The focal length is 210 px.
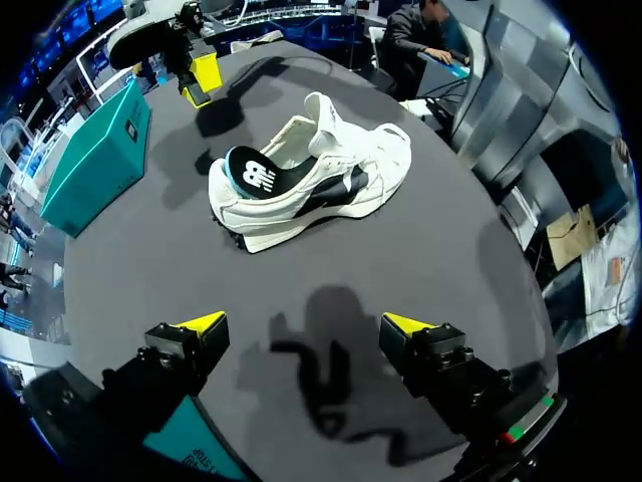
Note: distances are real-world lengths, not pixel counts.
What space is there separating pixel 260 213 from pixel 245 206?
17 millimetres

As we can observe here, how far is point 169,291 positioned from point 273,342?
0.554 feet

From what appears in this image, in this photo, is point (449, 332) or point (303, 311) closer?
point (449, 332)

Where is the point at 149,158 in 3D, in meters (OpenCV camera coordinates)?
(-0.377, -0.189, 0.351)

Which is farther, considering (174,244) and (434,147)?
(434,147)

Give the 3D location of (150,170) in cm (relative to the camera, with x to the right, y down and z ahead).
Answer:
(-34.9, -15.0, 33.6)

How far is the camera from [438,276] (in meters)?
0.259

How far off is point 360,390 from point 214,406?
0.192m

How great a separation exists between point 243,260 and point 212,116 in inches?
14.46

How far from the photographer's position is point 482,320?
0.756 ft

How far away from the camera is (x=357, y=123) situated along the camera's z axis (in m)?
0.369

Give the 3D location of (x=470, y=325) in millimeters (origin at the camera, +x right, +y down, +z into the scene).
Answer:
(229, 125, 230)

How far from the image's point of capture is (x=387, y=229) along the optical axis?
0.285m

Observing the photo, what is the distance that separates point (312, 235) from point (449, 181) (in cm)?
27.3

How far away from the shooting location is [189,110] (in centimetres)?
41.4

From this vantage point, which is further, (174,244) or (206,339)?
(174,244)

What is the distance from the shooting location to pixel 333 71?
0.473 metres

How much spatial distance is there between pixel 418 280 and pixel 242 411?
29.0 centimetres

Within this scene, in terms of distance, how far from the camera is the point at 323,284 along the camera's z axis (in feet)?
0.846

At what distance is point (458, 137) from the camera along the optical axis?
572 millimetres

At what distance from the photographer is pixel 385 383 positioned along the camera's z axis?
209mm

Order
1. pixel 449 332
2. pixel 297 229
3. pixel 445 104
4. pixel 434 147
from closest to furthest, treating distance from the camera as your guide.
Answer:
pixel 449 332
pixel 297 229
pixel 434 147
pixel 445 104

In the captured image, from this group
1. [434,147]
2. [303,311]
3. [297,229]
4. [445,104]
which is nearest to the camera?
[303,311]
